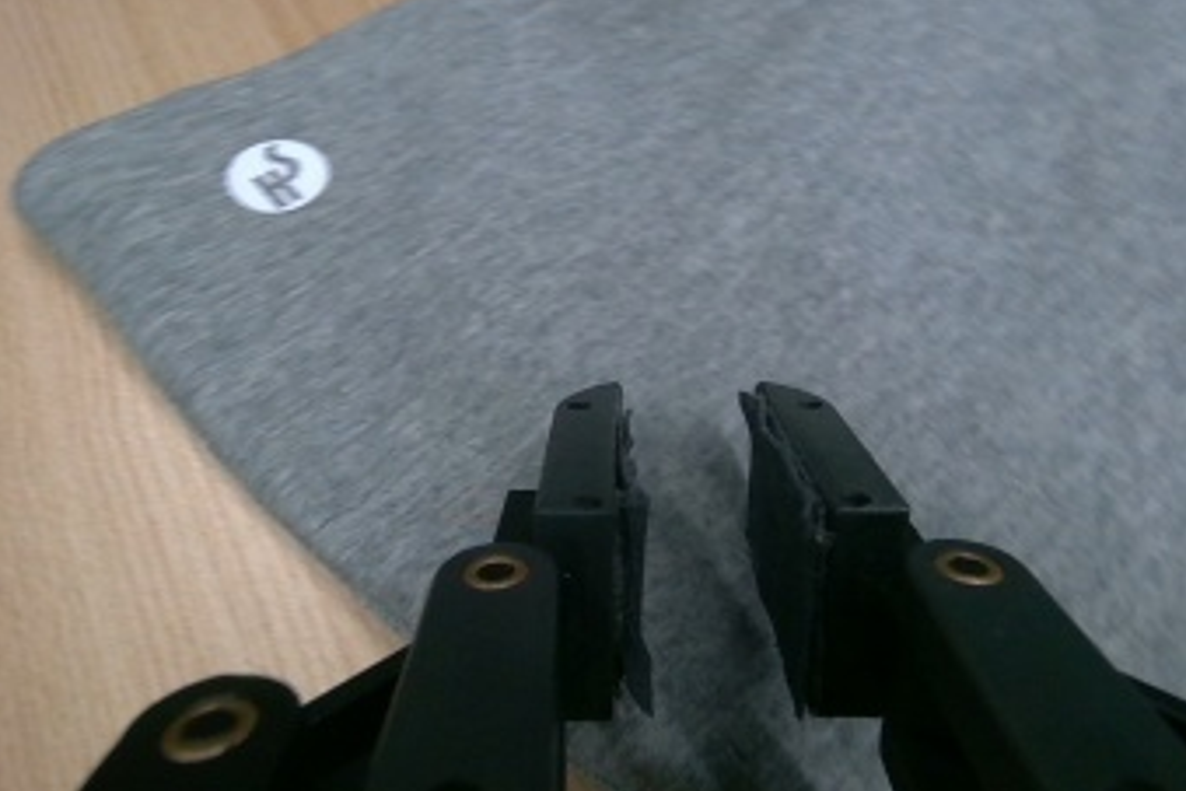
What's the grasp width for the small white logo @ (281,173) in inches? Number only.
0.8

